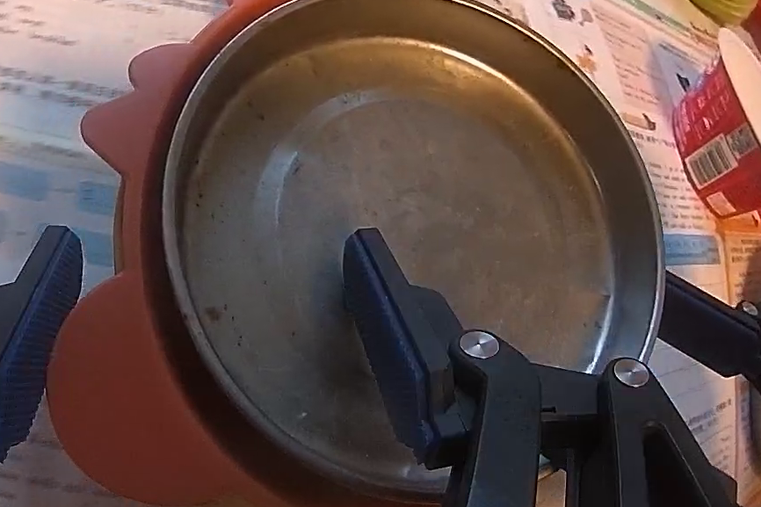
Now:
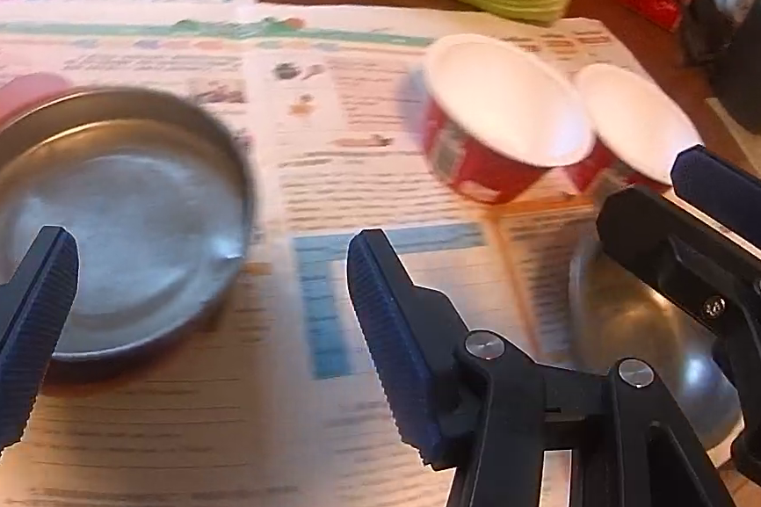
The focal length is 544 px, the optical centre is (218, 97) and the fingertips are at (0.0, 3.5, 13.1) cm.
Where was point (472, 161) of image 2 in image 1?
[739, 174]
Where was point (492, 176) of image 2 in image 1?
[743, 193]
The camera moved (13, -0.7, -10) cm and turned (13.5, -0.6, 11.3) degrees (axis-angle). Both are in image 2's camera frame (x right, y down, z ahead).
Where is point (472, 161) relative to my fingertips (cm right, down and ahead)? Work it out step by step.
In image 1: (739, 174)
Lens distortion: too large to triangulate
Depth by eye: about 25.7 cm
Right of the camera: about 13.1 cm
Down from the camera: about 3.3 cm
From the fingertips = (right, down, depth) - fingertips = (13.1, 3.3, 25.7) - (0.0, 3.5, 13.1) = (13.1, -0.2, 12.6) cm
Between the fingers? no
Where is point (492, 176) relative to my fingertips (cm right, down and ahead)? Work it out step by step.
In image 1: (743, 193)
Lens distortion: too large to triangulate
Depth by eye: about 25.5 cm
Right of the camera: about 14.2 cm
Down from the camera: about 4.1 cm
From the fingertips = (right, down, depth) - fingertips = (14.2, 4.1, 25.5) - (0.0, 3.5, 13.1) = (14.2, 0.6, 12.4) cm
Between the fingers? no
